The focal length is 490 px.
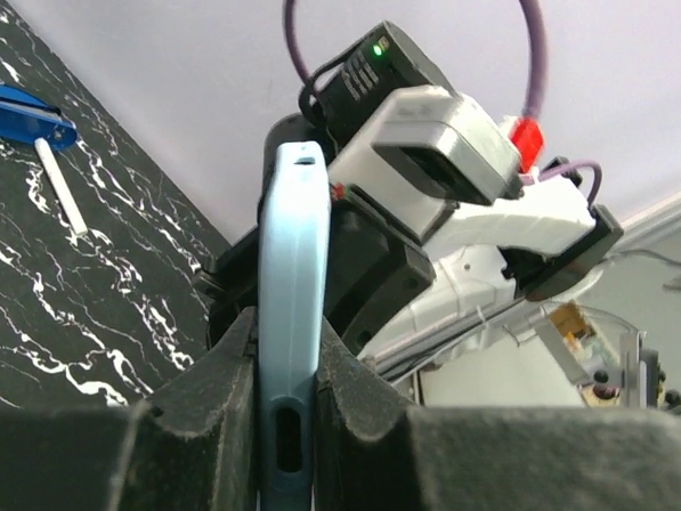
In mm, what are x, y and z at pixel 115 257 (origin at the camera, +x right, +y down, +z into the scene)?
(-252, 2, 531)

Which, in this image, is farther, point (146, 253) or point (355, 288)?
point (146, 253)

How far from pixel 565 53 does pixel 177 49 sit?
20.60 inches

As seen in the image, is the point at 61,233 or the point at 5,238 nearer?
the point at 5,238

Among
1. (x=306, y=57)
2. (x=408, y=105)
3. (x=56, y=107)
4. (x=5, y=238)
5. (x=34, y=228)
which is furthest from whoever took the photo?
(x=306, y=57)

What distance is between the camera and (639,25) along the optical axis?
25.87 inches

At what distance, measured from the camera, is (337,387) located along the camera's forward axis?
86mm

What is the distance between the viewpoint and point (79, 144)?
58.1 centimetres

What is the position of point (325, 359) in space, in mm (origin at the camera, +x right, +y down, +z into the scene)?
(-3, 21, 99)

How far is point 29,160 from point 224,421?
1.804ft

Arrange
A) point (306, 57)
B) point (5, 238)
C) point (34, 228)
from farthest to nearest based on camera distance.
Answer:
point (306, 57) > point (34, 228) > point (5, 238)

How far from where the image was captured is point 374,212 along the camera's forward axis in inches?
8.63

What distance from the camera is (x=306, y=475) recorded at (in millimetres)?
100

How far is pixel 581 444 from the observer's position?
3.4 centimetres

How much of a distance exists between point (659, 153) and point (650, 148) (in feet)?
0.049

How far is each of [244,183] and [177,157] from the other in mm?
110

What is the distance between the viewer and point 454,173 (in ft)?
0.629

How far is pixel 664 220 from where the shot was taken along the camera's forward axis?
2.528 feet

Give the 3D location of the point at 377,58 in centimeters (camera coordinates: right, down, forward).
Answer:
(1.8, -9.8, 25.0)

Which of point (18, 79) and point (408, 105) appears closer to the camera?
point (408, 105)

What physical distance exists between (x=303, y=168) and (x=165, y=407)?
0.056 metres

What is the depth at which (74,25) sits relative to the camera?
662mm

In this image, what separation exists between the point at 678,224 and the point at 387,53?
709 mm
